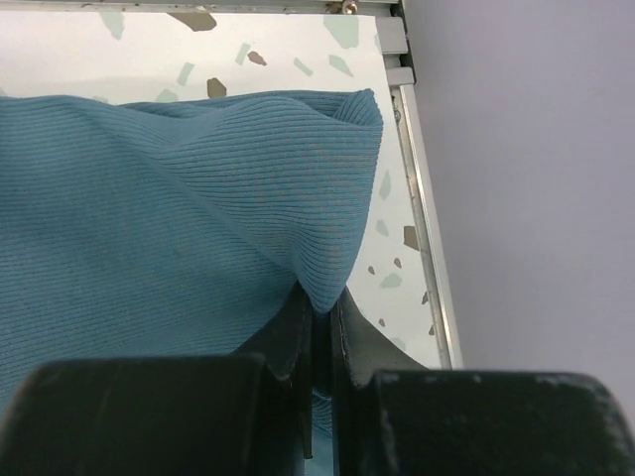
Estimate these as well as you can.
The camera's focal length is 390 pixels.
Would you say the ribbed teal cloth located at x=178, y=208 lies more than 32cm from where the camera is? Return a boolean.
False
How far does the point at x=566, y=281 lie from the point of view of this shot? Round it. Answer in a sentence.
The estimated depth of the point at x=566, y=281 from the camera is 21cm.
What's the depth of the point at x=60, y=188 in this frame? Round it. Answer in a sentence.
The distance between the lens and the point at x=60, y=188 is 12cm.
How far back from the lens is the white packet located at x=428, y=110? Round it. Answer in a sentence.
I don't see any white packet in this image.
